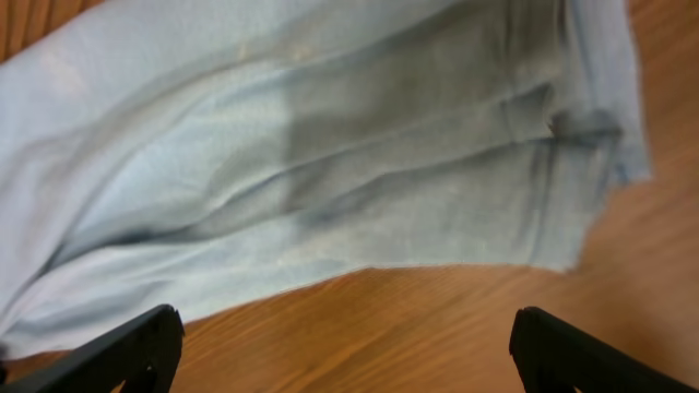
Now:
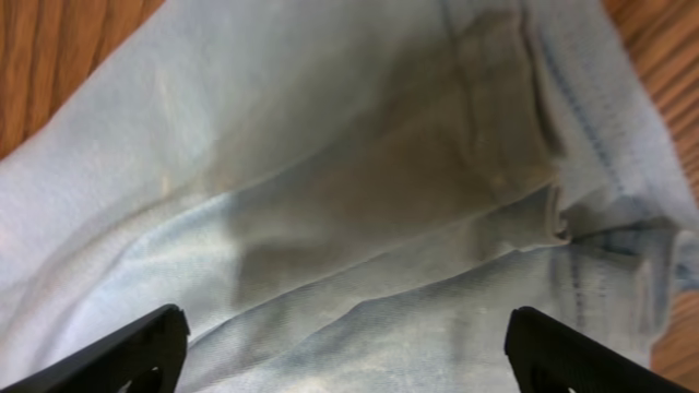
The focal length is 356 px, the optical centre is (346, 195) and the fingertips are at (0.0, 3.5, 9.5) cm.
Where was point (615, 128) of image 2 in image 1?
[603, 55]
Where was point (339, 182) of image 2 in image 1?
[390, 67]
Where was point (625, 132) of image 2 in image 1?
[609, 59]
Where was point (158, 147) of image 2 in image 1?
[244, 16]
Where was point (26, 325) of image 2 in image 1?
[82, 169]
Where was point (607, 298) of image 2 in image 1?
[568, 182]
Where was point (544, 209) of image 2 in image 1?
[542, 102]
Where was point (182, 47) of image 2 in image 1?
out of view
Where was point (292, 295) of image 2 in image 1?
[334, 158]
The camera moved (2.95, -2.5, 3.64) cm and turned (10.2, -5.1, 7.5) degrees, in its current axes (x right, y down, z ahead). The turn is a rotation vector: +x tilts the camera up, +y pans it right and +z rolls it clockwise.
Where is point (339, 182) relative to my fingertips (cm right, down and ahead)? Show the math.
Match in image 1: (390, 67)
Lens distortion: small
With the camera's turn undone = (390, 67) rotated by (-10.2, 5.1, -7.5) degrees = (407, 127)
Parallax in x = 407 - 339 = 68 px
Pixels from centre = 407 - 346 = 61 px
Depth = (focal length · move right - pixels from centre · move ahead) / parallax = (356 · 2.95 - 61 · 3.64) / 68 = (1050.2 - 222.04) / 68 = 828.16 / 68 = 12.2 cm
Right of the camera = (x - centre x) · depth / focal length = (339 - 346) · 12.2 / 356 = -0.2 cm
Down from the camera = (y - centre y) · depth / focal length = (182 - 195) · 12.2 / 356 = -0.4 cm
Offset = (right, down, depth) - fingertips = (-0.2, -0.4, 12.2) - (0.0, 3.5, 9.5) = (-0.2, -3.9, 2.7) cm
Between the fingers? no
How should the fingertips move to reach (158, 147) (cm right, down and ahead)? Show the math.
Match in image 1: (244, 16)
Lens distortion: small
With the camera's turn undone = (244, 16) rotated by (-10.2, 5.1, -7.5) degrees = (266, 104)
Parallax in x = 266 - 158 = 108 px
Pixels from centre = 266 - 346 = -80 px
Depth = (focal length · move right - pixels from centre · move ahead) / parallax = (356 · 2.95 - (-80) · 3.64) / 108 = (1050.2 - (-291.2)) / 108 = 1341.4 / 108 = 12.4 cm
Right of the camera = (x - centre x) · depth / focal length = (158 - 346) · 12.4 / 356 = -6.5 cm
Down from the camera = (y - centre y) · depth / focal length = (147 - 195) · 12.4 / 356 = -1.7 cm
Offset = (right, down, depth) - fingertips = (-6.5, -1.7, 12.4) - (0.0, 3.5, 9.5) = (-6.5, -5.2, 2.9) cm
Between the fingers? no
